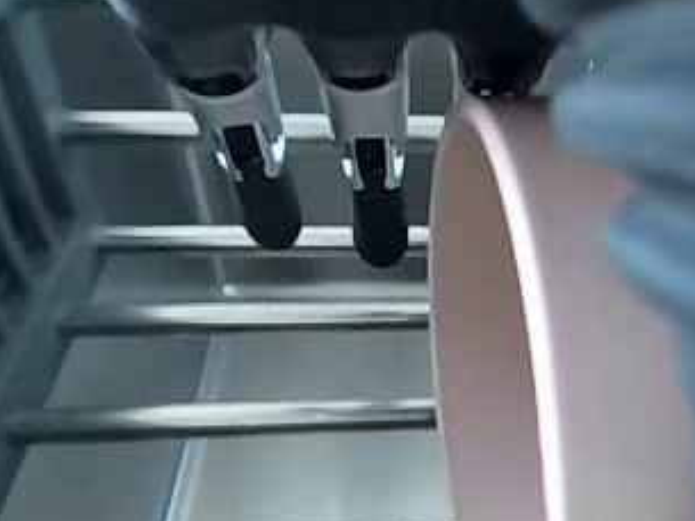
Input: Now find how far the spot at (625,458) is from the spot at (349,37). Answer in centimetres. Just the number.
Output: 6.5
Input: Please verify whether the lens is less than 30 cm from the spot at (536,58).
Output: Yes
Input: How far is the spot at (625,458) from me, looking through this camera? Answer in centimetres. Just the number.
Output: 7.4
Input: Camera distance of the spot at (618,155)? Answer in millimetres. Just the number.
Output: 60
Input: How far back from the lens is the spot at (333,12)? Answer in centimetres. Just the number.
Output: 9.7
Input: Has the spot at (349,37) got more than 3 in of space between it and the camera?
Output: Yes
